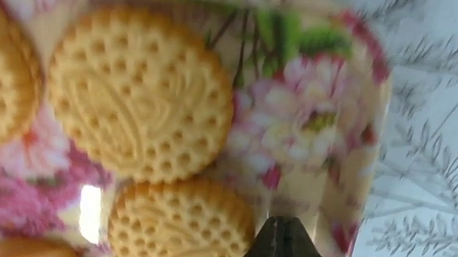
State which way the round tan cookie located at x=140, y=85 must move sideways for it to be horizontally centred in the photo. right
Relative to the floral tray located at x=29, y=188, where is the round tan cookie located at x=140, y=85 along the camera's left/right, up/down and forward/back axes? In centimeters, please. Count right and down and forward as positive. +4.9, -2.7, -3.5
Assess: is the round tan cookie narrow enough for a finger spread of 1.9 centimetres? No.
